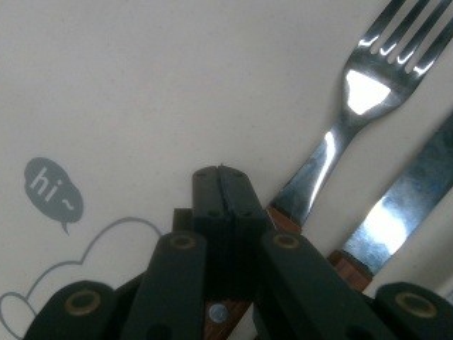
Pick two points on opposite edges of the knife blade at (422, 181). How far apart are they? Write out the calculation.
Actual size ≈ 1.4 cm
Edge pixels: (407, 168), (441, 198)
Size in pixels = √((441 − 407)² + (198 − 168)²) = 45 px
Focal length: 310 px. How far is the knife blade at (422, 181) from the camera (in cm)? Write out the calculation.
Depth = focal length × actual size ÷ size in pixels = 310 × 1.4 ÷ 45 = 9.6 cm
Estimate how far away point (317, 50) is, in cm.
11.3
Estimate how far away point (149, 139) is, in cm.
12.0
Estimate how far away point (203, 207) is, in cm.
7.8
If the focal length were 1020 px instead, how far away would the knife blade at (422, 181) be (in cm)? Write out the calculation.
Depth = focal length × actual size ÷ size in pixels = 1020 × 1.4 ÷ 45 = 31.7 cm
